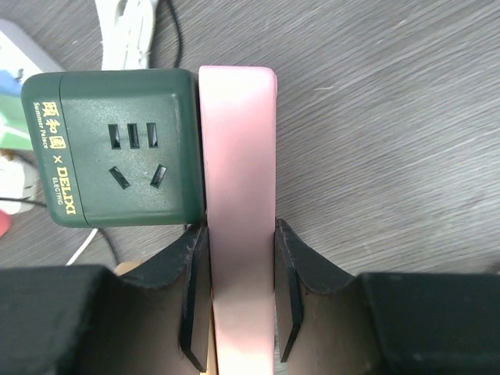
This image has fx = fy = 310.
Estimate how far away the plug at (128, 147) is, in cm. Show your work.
Real size ≈ 5.4 cm
Edge pixels: (35, 151), (200, 144)
Size in pixels = √((200 - 35)² + (151 - 144)²) = 165 px
Depth = focal length · real size / size in pixels = 310 · 5.4 / 165 = 10.1 cm
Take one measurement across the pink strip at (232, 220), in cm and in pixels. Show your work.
Real size ≈ 2.6 cm
Edge pixels: (208, 220), (274, 220)
Size in pixels = 274 - 208 = 66 px
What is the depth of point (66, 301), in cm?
3.2
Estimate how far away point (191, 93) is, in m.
0.100
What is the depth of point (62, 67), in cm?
28.6
